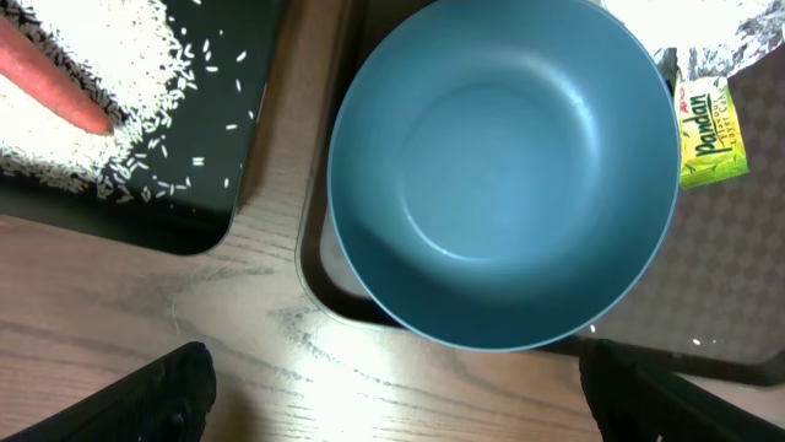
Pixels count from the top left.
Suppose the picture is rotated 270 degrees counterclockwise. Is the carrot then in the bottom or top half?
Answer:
top
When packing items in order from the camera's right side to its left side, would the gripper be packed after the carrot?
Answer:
no
